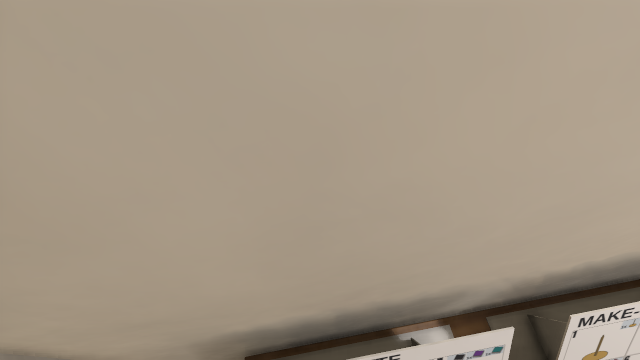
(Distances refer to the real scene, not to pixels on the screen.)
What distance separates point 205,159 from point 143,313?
0.25 metres

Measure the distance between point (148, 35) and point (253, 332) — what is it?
48.0 centimetres

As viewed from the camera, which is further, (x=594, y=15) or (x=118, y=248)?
(x=118, y=248)

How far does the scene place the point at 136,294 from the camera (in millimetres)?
258

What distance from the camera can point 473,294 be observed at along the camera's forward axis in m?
0.53

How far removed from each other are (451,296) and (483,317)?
23.8 centimetres

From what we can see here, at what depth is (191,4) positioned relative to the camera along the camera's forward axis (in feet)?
0.27

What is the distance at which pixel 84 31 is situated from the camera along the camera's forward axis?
84 mm

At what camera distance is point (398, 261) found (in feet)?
1.00

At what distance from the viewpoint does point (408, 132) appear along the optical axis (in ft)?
0.47

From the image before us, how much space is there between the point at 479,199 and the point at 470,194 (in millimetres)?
14

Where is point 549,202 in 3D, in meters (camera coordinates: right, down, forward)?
(0.169, 0.017, 0.242)

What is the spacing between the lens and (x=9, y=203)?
0.450 ft

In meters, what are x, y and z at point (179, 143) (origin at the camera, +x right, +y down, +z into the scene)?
(-0.053, -0.014, 0.124)

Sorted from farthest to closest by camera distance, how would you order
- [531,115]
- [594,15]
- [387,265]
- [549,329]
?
[549,329], [387,265], [531,115], [594,15]

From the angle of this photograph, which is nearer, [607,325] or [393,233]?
[393,233]

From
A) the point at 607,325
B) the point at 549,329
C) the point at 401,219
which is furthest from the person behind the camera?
the point at 549,329

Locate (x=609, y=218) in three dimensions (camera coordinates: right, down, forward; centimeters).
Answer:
(26.7, 3.6, 30.2)

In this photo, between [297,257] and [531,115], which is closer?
[531,115]

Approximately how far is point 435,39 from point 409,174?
0.08 m

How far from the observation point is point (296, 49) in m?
0.10

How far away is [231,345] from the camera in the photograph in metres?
0.55

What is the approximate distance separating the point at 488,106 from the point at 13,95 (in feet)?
0.54
